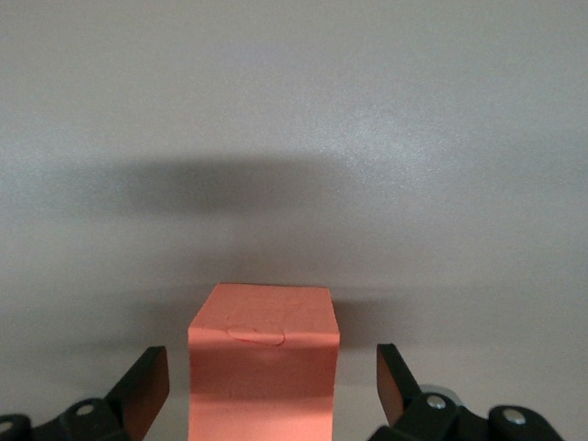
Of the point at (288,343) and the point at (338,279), the point at (288,343) is higher.
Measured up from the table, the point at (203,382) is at six centimetres.
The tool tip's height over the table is four centimetres.
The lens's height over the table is twenty centimetres.
